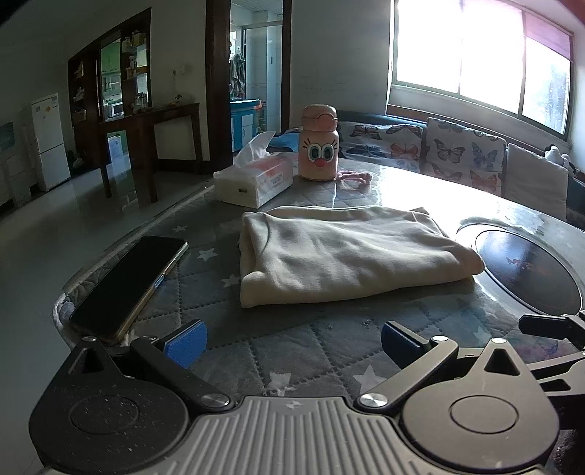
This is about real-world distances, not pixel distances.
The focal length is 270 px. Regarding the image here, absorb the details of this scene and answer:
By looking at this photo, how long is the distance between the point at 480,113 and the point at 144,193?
3417 mm

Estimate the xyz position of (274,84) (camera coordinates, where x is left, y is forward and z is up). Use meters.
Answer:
(0.325, 3.766, 2.780)

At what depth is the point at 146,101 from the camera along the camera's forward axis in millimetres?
2191

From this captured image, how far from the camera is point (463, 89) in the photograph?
76.34 inches

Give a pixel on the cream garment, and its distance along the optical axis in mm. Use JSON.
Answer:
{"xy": [343, 256], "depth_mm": 279}

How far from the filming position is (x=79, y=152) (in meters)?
3.357

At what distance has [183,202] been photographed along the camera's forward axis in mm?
441

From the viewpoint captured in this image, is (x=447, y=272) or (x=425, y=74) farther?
(x=425, y=74)

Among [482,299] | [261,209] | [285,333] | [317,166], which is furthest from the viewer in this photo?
[317,166]

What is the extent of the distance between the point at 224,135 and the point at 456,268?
277.9 centimetres

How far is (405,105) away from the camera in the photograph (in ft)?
7.105

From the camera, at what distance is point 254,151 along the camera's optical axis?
16.79 inches

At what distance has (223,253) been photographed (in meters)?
0.318

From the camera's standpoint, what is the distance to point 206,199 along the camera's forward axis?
0.452m

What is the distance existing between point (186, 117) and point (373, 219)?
108.10 inches

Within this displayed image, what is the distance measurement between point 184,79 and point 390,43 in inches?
77.65

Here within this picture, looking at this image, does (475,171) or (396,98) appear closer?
(475,171)

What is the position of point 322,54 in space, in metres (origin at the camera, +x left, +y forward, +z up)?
(-0.214, 1.693, 1.583)
